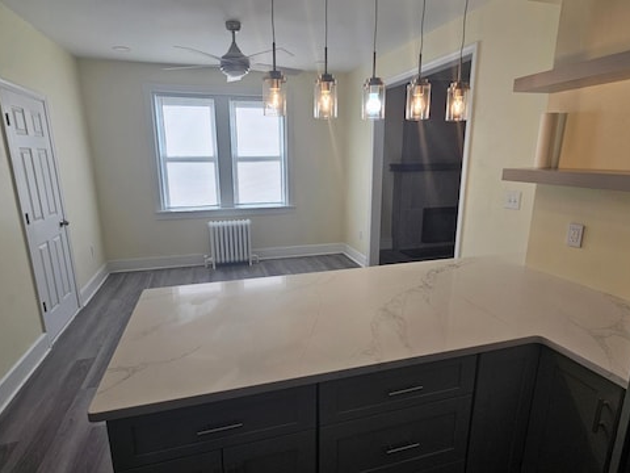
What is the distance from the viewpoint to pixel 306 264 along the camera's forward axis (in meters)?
4.87

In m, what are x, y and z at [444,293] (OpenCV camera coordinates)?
(0.59, 0.26, 1.61)

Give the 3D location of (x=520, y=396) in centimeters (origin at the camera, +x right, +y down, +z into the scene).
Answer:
(77, 60, 132)

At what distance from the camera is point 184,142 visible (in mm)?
4509

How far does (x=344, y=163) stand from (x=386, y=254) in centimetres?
149

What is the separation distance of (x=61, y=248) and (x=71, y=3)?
2032mm

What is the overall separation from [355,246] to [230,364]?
4.11 meters

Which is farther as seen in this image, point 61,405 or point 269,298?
point 61,405

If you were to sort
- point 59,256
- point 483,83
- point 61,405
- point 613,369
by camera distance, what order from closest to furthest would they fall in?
point 613,369 < point 61,405 < point 483,83 < point 59,256

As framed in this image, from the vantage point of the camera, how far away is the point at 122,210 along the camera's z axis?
437cm

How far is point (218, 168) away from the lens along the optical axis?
184 inches

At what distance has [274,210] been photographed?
4971 mm

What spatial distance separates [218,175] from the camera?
4691 mm

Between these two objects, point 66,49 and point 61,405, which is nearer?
point 61,405

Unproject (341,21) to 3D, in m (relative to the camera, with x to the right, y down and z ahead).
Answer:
(0.22, -1.78, 2.87)

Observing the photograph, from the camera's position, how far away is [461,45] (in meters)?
2.77

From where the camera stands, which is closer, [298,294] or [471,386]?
[471,386]

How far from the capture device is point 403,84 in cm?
403

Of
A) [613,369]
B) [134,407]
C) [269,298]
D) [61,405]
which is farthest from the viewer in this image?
[61,405]

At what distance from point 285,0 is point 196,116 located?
7.98ft

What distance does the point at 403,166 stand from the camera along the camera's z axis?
5.04 metres

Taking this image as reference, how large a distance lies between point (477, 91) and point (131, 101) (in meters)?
3.79

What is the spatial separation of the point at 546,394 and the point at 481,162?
1904 mm
